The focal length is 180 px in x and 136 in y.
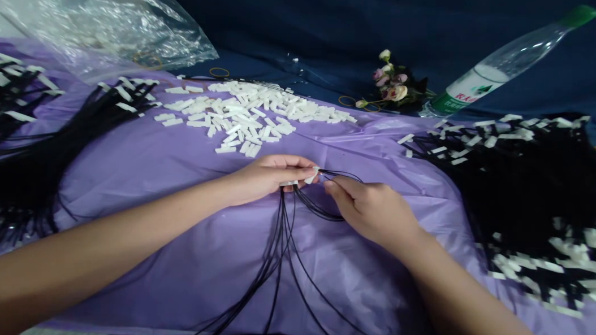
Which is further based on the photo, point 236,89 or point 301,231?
point 236,89

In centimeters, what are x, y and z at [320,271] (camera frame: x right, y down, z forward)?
(2.6, 15.9, 20.3)

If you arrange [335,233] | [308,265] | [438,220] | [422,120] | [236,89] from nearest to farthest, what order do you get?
1. [308,265]
2. [335,233]
3. [438,220]
4. [236,89]
5. [422,120]

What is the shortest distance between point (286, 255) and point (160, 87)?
1.439 feet

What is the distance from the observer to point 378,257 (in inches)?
8.95

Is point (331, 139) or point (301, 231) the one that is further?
point (331, 139)

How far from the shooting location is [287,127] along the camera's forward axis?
33.1 centimetres

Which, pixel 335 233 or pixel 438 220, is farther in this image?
pixel 438 220

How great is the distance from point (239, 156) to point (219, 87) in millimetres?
209

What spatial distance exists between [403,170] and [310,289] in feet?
0.89

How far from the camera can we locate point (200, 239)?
201mm

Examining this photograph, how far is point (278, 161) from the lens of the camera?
22.5cm

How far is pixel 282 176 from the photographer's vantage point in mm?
206

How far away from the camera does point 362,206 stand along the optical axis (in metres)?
0.19

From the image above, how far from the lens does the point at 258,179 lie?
7.73 inches

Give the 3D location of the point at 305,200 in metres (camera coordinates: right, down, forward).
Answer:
(0.010, 0.057, 0.232)

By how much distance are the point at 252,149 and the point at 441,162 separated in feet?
1.15

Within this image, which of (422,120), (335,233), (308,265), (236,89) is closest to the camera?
(308,265)

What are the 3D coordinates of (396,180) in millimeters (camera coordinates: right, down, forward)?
(165, 28, 307)

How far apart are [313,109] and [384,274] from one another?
37.4 cm

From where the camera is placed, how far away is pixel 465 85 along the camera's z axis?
34.6cm

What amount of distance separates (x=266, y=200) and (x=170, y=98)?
303mm

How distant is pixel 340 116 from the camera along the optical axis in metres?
0.38
